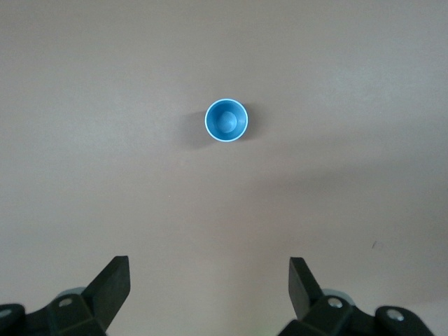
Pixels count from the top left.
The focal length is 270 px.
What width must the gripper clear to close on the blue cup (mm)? Approximately 86 millimeters.
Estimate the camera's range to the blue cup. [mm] Approximately 573 millimeters.
